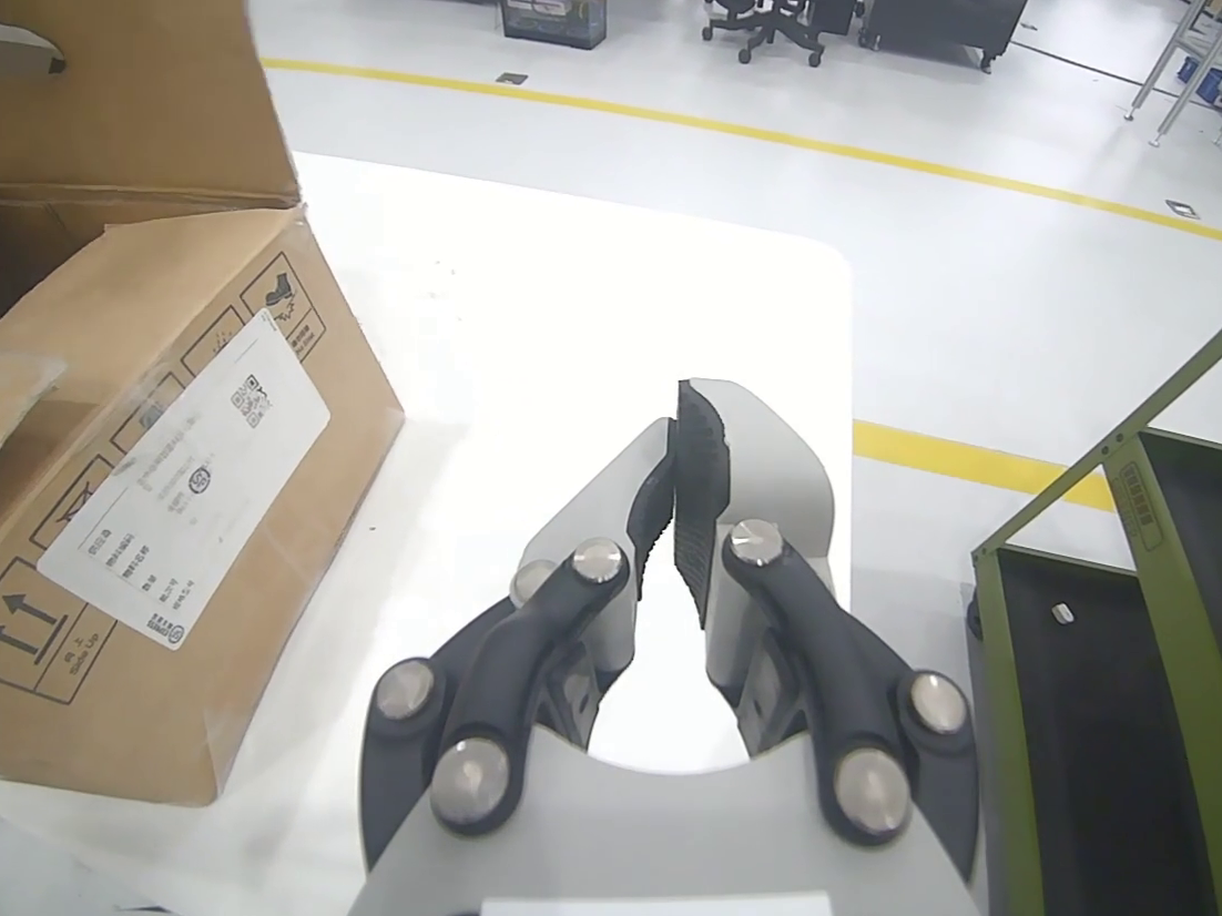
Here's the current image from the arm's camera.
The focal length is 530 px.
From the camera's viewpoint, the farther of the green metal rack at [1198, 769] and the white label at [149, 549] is the green metal rack.
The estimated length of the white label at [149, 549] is 5.2 inches.
